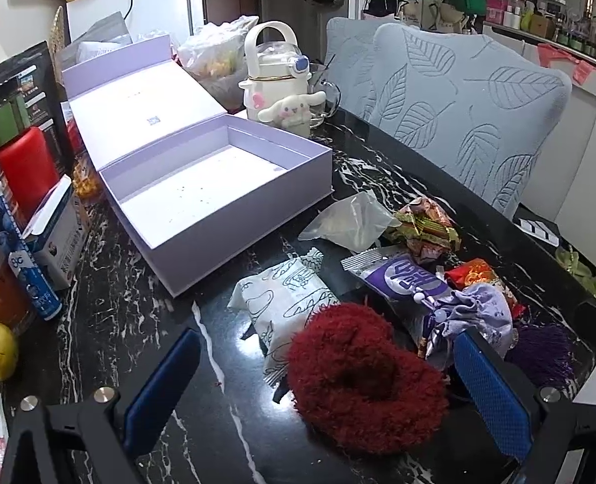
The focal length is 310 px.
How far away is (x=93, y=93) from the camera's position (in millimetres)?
405

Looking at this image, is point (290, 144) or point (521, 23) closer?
point (290, 144)

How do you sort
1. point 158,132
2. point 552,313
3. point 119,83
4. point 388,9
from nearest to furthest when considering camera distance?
point 552,313, point 158,132, point 119,83, point 388,9

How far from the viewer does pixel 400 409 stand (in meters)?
0.141

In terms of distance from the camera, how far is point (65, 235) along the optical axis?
0.281 m

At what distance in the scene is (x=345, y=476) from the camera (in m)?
0.149

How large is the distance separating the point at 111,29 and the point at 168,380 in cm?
75.4

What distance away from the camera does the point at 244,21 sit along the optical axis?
1.680ft

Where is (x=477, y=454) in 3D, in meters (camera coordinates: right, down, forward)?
(0.116, 0.144, 0.143)

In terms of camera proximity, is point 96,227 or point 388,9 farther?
point 388,9

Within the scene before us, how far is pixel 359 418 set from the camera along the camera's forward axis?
0.457 feet

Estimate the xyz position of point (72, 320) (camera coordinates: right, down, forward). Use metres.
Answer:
(-0.228, 0.078, 0.241)

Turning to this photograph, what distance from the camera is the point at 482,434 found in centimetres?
15.3

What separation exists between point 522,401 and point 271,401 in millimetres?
169

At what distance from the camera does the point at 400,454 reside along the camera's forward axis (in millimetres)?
155

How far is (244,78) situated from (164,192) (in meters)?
0.358

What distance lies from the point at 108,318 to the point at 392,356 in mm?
248

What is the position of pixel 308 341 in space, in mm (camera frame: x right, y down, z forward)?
(5, 51, 153)

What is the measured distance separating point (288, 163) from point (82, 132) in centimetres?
32.6

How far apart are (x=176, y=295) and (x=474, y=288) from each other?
24.0 cm

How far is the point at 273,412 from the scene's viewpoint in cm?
18.5

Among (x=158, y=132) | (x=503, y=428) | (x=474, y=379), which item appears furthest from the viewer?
(x=158, y=132)

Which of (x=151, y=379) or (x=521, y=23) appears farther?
(x=521, y=23)
